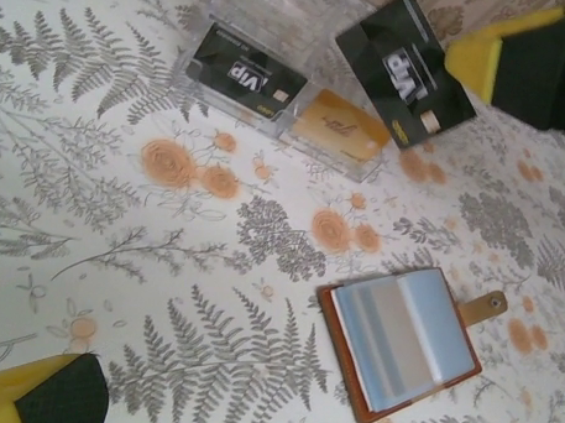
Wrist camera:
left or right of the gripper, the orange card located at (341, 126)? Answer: right
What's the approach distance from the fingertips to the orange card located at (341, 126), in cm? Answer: 35.5 centimetres
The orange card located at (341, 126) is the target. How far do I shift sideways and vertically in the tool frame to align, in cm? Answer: right: 1.1 centimetres and down: 6.1 centimetres
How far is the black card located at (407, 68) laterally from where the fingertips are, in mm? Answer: right: 45 millimetres
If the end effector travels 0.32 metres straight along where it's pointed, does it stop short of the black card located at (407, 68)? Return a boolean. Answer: false
